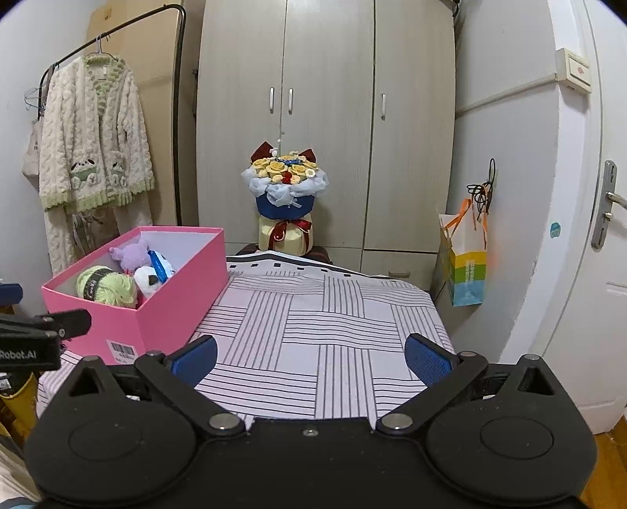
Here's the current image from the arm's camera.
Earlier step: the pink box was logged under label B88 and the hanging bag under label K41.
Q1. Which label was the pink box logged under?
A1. The pink box was logged under label B88.

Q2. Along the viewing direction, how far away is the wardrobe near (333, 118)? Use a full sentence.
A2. The depth at the wardrobe near (333, 118) is 101.0 cm.

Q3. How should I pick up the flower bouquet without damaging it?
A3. Hold it gently by its wrapped base and avoid squeezing the flowers.

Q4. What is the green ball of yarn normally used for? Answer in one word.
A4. Knitting

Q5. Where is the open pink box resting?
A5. The pink box is on the surface covered with the striped black-and-white fabric.

